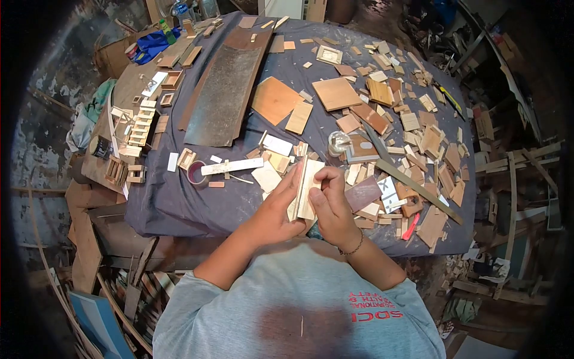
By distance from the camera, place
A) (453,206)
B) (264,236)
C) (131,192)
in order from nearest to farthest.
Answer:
1. (264,236)
2. (131,192)
3. (453,206)

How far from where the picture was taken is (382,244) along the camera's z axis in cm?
61.9

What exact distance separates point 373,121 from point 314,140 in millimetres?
256

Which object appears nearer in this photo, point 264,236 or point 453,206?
point 264,236

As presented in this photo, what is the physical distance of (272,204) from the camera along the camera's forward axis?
0.292 metres

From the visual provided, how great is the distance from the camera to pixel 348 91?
670 millimetres

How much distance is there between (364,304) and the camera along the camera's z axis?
0.201 metres

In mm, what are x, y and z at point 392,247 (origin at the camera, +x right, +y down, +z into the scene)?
(398, 254, 626)

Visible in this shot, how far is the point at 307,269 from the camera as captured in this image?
296mm

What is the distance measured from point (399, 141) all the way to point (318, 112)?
14.69 inches

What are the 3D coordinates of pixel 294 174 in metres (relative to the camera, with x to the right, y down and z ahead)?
(0.004, -0.015, 0.298)

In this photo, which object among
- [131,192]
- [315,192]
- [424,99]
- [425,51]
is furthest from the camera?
[425,51]

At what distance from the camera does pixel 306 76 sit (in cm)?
69.7

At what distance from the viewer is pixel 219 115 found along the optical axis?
643mm

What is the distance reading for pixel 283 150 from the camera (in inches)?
25.00

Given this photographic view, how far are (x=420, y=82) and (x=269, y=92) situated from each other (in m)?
0.854

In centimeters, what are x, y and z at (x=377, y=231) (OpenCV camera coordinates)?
(31.8, 17.8, 62.2)

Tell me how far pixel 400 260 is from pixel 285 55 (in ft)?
5.810

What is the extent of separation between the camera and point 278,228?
29.3 cm

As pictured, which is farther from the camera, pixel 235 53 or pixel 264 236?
pixel 235 53

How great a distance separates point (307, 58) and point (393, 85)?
421 mm

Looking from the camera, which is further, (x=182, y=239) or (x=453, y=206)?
(x=182, y=239)

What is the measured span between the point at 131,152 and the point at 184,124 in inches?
9.93
